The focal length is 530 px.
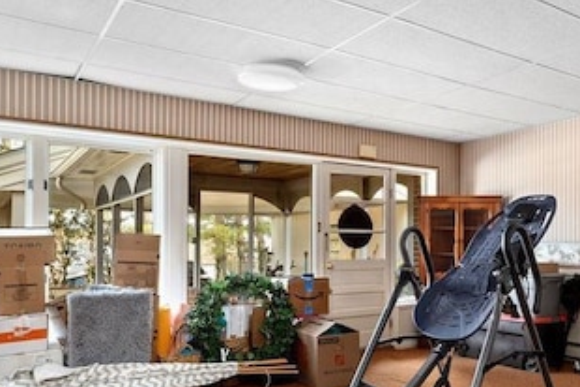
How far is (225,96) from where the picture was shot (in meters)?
4.93

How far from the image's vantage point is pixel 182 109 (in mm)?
5066

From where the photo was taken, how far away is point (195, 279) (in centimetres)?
534

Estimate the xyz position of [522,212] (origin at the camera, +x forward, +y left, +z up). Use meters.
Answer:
(2.66, -1.25, -0.10)

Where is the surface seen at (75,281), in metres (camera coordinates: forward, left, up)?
(4.53, 1.68, -0.74)

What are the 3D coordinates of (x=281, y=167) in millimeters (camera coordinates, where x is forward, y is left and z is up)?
(6766, 53, 293)

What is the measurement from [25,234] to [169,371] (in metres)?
1.68

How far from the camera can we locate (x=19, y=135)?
4579mm

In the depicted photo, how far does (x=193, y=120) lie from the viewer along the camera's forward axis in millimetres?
5098

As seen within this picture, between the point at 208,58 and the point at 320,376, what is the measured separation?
2542 millimetres

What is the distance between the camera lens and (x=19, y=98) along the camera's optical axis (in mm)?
4477

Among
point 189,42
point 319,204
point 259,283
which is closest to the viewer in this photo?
point 189,42

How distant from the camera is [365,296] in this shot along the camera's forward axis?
19.0ft

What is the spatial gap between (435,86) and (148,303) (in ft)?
9.14

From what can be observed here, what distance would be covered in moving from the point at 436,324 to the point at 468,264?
0.41 metres

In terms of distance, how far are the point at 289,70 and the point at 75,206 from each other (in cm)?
235

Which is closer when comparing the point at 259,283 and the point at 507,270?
the point at 507,270

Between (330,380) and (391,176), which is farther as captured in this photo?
(391,176)

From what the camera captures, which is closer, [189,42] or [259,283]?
[189,42]

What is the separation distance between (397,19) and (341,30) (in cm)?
37

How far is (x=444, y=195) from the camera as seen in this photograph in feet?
20.5

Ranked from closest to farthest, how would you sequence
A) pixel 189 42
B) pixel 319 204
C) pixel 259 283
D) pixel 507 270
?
pixel 507 270
pixel 189 42
pixel 259 283
pixel 319 204

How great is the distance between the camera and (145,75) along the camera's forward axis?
4450 millimetres
